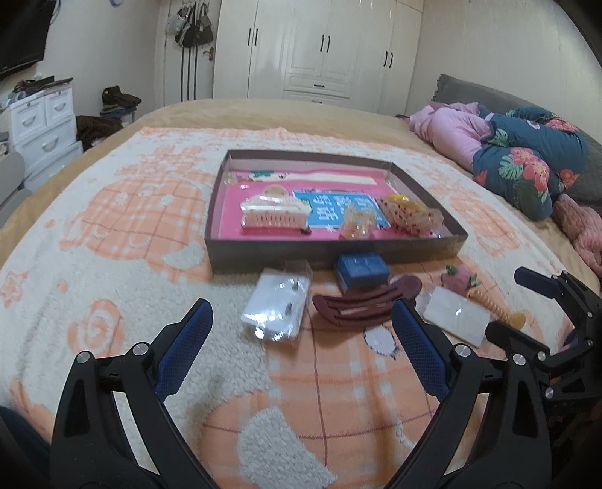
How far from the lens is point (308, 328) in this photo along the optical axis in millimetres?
161

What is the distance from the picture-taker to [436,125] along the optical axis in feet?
2.607

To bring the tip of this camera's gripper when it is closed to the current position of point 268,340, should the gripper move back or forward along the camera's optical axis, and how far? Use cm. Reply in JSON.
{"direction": "forward", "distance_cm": 1.9}

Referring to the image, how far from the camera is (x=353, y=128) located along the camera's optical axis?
2.690ft

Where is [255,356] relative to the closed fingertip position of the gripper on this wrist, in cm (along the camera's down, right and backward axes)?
(4.3, -3.0, -0.8)

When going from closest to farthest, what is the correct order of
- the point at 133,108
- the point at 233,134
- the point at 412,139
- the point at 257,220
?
1. the point at 257,220
2. the point at 233,134
3. the point at 412,139
4. the point at 133,108

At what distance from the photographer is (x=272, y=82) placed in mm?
2117

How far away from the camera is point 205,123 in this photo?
62.9 cm

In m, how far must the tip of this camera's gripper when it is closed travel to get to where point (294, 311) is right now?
0.029

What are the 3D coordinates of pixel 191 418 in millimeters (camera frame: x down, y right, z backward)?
(106, -65, -95)

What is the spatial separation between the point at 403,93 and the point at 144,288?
10.476ft

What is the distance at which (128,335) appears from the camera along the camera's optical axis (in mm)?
124

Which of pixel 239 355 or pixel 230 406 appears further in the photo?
pixel 239 355

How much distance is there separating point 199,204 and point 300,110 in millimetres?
983

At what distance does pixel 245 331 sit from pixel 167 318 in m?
0.061

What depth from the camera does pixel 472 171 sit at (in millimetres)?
654

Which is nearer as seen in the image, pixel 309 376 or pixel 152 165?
pixel 309 376

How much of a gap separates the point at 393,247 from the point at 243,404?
185 millimetres

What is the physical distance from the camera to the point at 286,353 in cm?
14.4

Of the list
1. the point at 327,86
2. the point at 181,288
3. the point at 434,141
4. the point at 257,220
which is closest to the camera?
the point at 181,288

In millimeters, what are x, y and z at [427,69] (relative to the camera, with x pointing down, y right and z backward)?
(-1987, 1487, -1851)

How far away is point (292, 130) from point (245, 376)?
644 mm

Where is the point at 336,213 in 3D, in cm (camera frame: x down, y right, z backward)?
(-3.3, 4.6, -29.1)

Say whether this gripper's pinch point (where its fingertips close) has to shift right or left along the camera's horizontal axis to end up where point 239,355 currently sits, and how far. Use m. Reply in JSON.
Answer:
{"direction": "left", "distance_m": 0.041}

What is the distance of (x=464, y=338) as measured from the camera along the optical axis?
6.23 inches

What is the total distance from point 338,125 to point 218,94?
201.3 cm

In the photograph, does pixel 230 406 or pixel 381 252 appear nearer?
pixel 230 406
